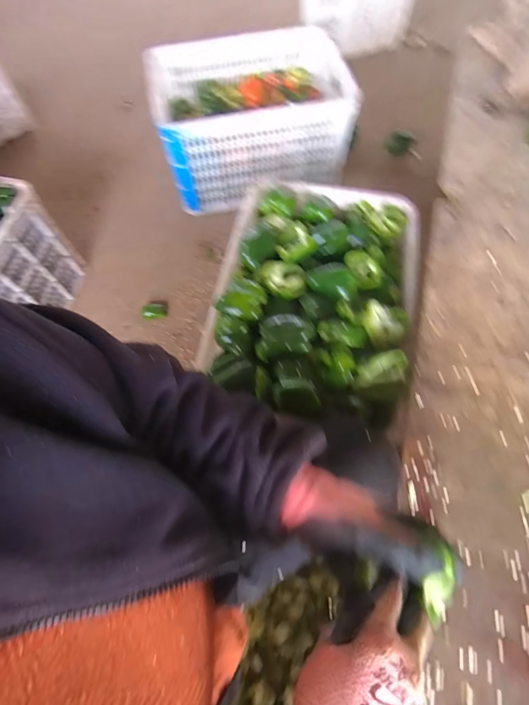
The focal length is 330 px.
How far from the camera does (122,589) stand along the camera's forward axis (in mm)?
195

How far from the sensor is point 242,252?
25.43 inches

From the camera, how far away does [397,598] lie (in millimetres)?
247

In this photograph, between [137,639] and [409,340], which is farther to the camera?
[409,340]

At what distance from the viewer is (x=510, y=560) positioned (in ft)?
1.282

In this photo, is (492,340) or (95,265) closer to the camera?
(492,340)

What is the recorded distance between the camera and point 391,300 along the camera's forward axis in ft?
2.019

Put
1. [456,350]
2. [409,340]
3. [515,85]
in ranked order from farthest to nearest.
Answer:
[515,85]
[409,340]
[456,350]

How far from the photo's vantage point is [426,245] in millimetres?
572

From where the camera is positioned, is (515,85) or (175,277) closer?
(515,85)

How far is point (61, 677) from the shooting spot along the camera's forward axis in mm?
173

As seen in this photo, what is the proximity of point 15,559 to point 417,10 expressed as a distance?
2626 millimetres

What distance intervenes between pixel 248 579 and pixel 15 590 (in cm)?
27.5

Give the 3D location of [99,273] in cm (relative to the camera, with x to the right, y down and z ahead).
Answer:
(-48.6, -23.4, 98.1)

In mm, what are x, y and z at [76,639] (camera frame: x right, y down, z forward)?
(-102, 155, 181)

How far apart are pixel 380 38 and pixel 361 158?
20.91 inches

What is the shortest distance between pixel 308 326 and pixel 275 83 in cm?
90.4

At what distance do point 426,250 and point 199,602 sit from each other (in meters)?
0.583

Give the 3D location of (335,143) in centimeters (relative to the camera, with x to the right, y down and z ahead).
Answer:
(19.5, -57.2, 91.2)

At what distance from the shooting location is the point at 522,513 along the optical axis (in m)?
0.406

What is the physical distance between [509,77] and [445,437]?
0.723 meters

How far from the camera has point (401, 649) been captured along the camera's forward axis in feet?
0.720

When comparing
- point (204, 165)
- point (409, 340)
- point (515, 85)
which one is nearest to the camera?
point (409, 340)
